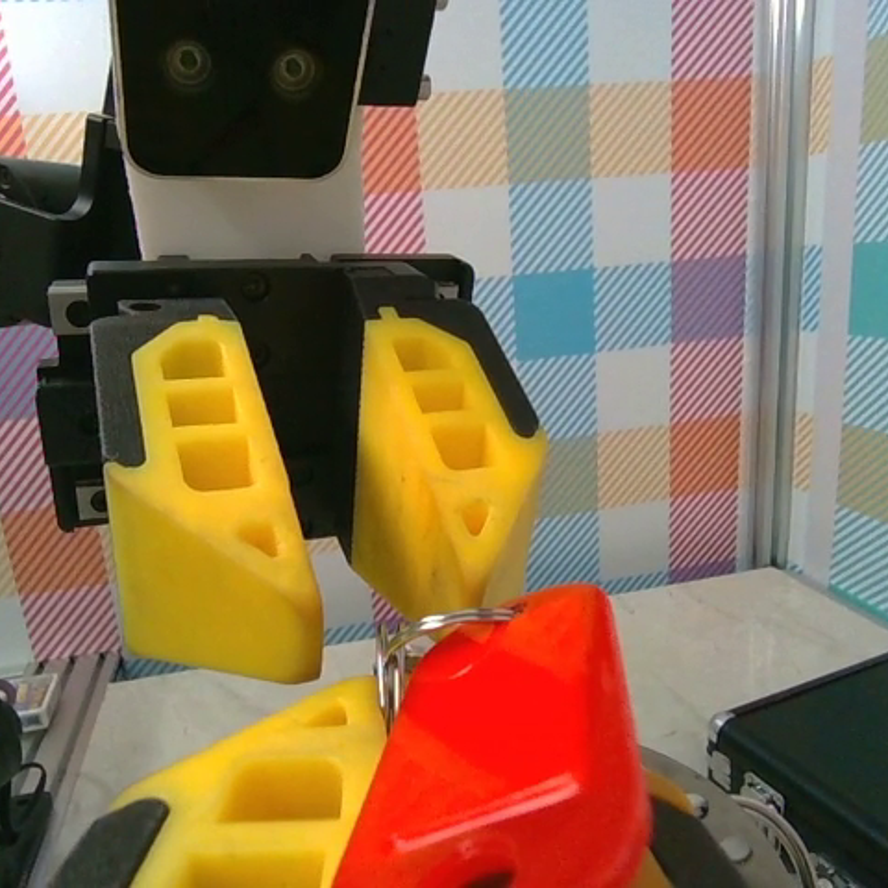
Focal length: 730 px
Operator: With respect to the black case at (864, 753), is the red plastic key tag at (507, 777) on the right or the left as seen in the photo?
[A] right
[B] left
Robot: B
Operator: Can you tell me whether the gripper should move up or down in the image to get away from the black case at (864, 753)?
[A] up
[B] down
Robot: A
Operator: Relative to the red plastic key tag at (507, 777), is the black case at (864, 753) farther from or closer to the camera?
[A] farther
[B] closer
Robot: A
